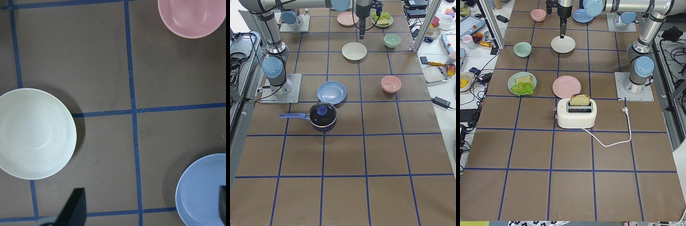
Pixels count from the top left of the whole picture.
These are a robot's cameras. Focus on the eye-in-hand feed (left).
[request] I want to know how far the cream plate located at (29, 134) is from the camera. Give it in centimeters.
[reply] 48.8
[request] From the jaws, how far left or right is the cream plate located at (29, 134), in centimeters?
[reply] 25.0 to the left
